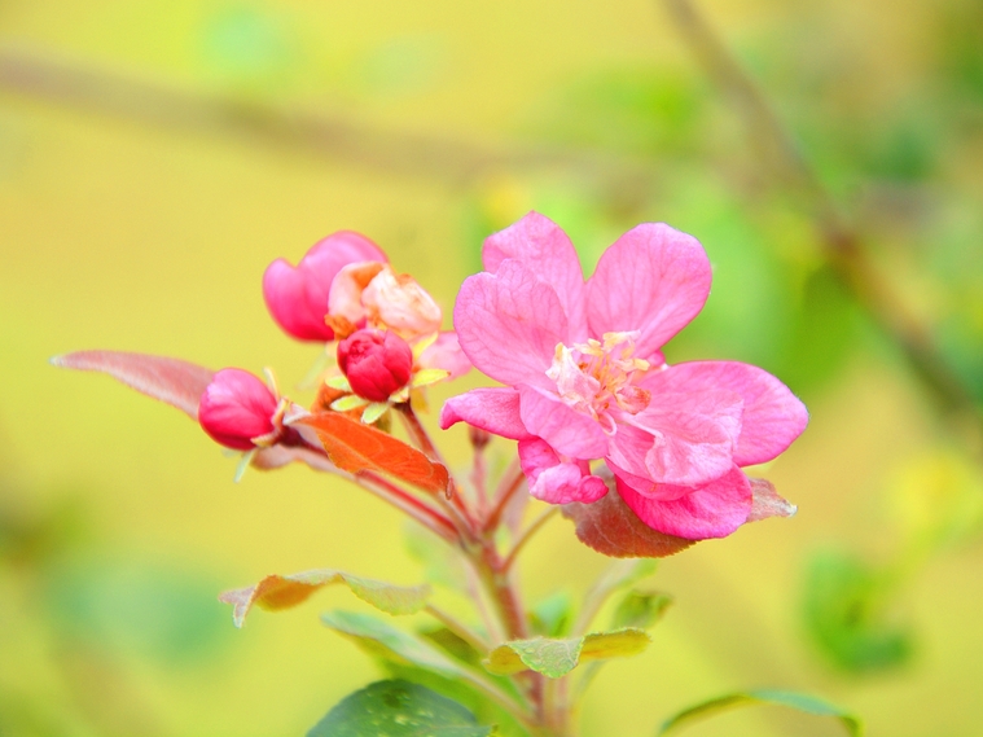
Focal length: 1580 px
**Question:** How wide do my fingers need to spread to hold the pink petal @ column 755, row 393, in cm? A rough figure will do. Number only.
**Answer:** 1

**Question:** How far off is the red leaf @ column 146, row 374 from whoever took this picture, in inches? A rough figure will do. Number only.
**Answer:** 8

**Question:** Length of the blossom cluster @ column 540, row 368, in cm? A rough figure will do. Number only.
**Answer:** 7

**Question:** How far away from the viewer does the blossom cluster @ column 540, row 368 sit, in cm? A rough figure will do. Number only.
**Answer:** 19

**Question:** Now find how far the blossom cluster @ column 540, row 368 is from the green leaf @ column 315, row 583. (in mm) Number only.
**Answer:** 37

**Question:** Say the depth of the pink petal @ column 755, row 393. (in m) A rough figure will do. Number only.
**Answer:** 0.19

